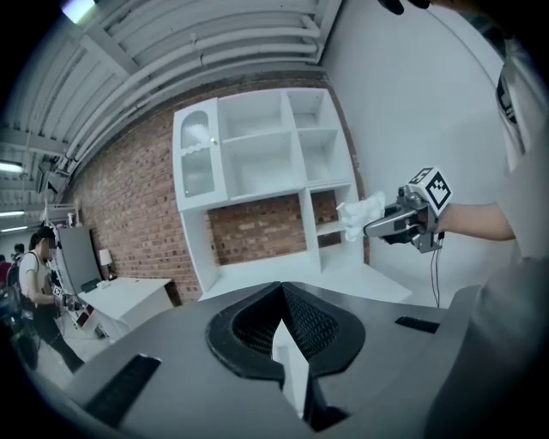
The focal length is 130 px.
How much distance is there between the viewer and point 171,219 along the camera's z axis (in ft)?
2.962

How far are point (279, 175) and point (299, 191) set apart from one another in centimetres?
18.6

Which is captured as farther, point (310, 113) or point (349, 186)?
point (310, 113)

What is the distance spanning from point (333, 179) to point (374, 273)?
20.50 inches

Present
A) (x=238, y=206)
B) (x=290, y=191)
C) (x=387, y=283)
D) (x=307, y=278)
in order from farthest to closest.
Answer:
(x=238, y=206) > (x=290, y=191) > (x=307, y=278) > (x=387, y=283)

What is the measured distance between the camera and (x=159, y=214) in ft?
2.937

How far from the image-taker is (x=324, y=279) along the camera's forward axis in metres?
0.598

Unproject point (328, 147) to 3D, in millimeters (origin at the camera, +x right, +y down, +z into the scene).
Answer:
(354, -513, 803)

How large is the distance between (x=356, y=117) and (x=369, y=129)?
18.0 centimetres

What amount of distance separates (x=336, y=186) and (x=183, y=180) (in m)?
0.812

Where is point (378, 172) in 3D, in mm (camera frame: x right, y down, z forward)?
(749, -360, 786)

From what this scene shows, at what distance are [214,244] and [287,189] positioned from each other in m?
0.688

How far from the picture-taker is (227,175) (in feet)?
2.141

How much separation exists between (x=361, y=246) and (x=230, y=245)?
2.895 ft

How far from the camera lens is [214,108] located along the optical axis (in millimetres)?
550

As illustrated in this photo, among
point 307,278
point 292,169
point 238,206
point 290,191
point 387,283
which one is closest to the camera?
point 387,283

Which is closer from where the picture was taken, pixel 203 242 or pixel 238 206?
pixel 203 242

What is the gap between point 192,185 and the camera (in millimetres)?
589

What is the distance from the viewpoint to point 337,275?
60.3cm

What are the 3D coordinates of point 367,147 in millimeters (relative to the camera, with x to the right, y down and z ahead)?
(702, -573, 813)

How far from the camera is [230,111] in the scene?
27.58 inches

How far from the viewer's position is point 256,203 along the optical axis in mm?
916
